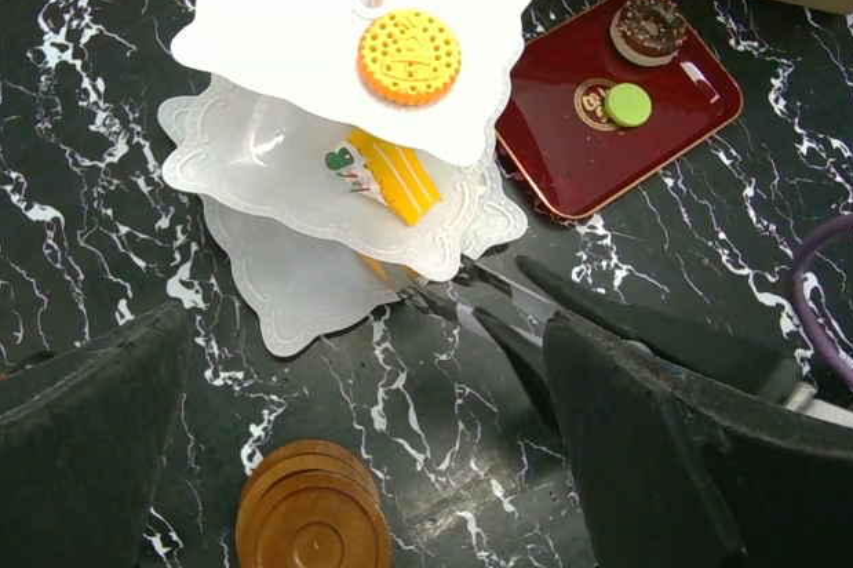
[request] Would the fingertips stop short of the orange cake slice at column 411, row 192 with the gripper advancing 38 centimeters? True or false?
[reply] False.
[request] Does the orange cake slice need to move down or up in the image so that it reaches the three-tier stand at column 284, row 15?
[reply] up
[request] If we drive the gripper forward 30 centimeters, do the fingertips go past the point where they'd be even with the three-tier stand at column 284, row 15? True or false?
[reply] True.
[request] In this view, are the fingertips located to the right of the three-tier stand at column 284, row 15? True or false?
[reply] True.
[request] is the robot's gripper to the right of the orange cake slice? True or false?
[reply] False.
